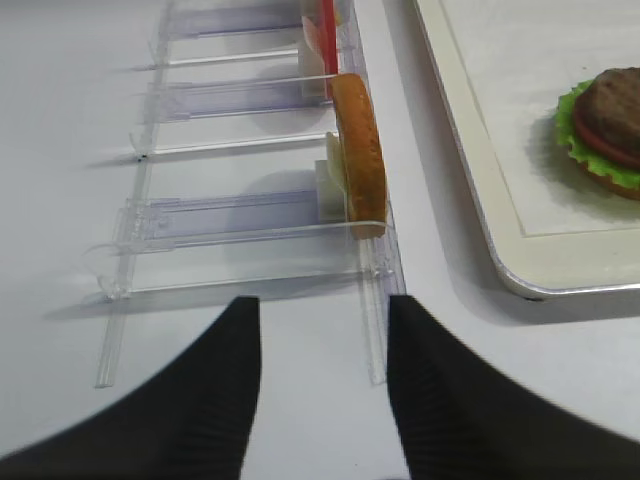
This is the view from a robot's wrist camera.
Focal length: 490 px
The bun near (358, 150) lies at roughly 27.5 centimeters from the camera.
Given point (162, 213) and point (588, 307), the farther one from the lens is point (162, 213).
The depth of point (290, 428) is 29.0 centimeters.
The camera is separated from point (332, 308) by 33.0 centimeters.
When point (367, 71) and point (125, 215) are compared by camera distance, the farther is point (367, 71).
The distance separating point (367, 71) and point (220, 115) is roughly 14.2 centimeters.
